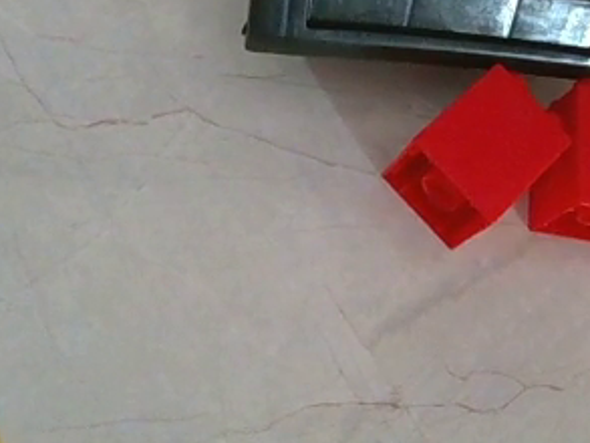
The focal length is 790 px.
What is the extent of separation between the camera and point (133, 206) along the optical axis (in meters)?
0.225

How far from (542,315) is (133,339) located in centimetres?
11.9

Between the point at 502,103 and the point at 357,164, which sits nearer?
the point at 502,103

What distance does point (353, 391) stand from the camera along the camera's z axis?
22.2cm

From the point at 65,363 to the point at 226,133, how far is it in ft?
0.248

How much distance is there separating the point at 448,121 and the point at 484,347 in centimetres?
6.8

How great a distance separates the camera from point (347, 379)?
222mm

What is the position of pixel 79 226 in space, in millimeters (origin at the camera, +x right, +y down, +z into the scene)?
(-57, 1, 221)

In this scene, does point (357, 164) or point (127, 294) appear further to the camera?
point (357, 164)

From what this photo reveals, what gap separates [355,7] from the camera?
21.2 cm

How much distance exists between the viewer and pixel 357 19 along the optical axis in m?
0.214

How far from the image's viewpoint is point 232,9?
0.807ft

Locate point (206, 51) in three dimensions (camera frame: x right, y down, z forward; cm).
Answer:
(-2.6, -5.1, 24.1)

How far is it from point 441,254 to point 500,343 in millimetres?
31

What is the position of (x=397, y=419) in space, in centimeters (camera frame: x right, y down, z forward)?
(2.9, 5.5, 22.2)

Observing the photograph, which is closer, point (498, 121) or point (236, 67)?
point (498, 121)

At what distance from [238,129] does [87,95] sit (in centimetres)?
4.3

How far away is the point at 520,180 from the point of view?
21.3 centimetres

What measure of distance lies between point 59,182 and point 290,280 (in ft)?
0.224

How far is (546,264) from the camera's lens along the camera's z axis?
0.242 meters

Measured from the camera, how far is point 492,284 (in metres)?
0.237
